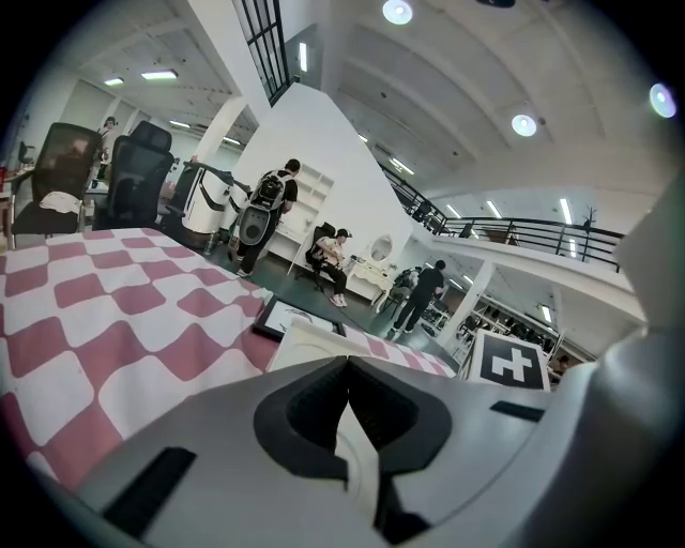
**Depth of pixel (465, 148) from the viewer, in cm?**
I'd estimate 383.1 centimeters.

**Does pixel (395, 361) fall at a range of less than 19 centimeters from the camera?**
no

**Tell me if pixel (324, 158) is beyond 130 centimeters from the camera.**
yes

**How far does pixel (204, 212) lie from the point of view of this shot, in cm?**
About 160.6 centimeters from the camera.

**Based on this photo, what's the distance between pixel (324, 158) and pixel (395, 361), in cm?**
339.2 centimeters or so.

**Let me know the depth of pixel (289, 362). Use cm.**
I'd estimate 15.9 centimeters.

